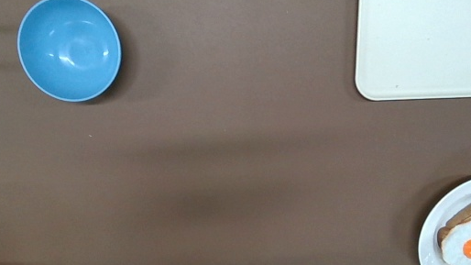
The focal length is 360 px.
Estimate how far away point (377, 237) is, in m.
0.587
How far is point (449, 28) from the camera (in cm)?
50.8
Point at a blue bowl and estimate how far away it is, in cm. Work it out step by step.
Pixel: (70, 49)
Opposite edges: (34, 83), (104, 12)
Apparent span = sqrt((104 - 34)^2 + (83 - 12)^2) = 100 px
Physical span: about 13.7 cm
Depth = focal length * physical span / apparent span = 360 * 13.7 / 100 = 49.3 cm
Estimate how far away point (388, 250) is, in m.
0.592
